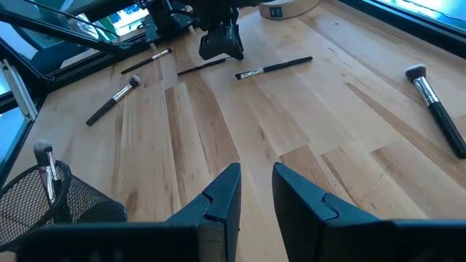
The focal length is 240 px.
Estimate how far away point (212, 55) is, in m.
0.36
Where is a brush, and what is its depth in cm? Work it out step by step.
Pixel: (135, 81)
Opposite edges: (90, 125), (138, 77)
Apparent size = √((138 - 90)² + (125 - 77)²) = 68 px
True size ≈ 13.5 cm
Distance from the camera = focal length · true size / apparent size = 240 · 13.5 / 68 = 47.6 cm
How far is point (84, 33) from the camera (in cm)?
58.0
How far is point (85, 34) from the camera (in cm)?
57.9
